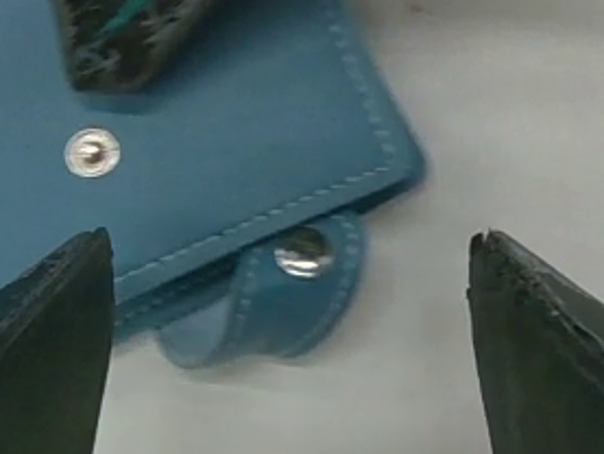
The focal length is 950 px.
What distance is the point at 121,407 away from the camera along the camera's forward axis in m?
0.187

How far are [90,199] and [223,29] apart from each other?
0.124 feet

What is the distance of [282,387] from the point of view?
0.620ft

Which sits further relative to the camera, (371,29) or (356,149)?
(371,29)

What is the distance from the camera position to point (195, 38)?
165 millimetres

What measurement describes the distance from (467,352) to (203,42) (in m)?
0.081

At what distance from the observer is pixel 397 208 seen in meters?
0.189

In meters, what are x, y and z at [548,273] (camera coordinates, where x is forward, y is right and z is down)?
(0.123, 0.032, 0.006)

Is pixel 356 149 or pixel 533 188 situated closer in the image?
pixel 356 149

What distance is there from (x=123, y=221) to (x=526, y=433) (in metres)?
0.080

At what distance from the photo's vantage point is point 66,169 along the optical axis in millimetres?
164

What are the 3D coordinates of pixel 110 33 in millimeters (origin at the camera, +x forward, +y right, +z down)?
(152, -31, -32)

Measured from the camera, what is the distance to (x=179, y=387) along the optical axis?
188mm

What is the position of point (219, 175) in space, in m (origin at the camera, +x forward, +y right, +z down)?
(0.165, -0.014, -0.009)

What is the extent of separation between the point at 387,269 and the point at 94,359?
0.073 m

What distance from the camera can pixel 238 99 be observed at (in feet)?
0.541

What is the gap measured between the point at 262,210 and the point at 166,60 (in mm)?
31

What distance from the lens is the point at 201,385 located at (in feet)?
0.617

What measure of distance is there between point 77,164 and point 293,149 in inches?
1.49

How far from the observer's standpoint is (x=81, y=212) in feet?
0.539
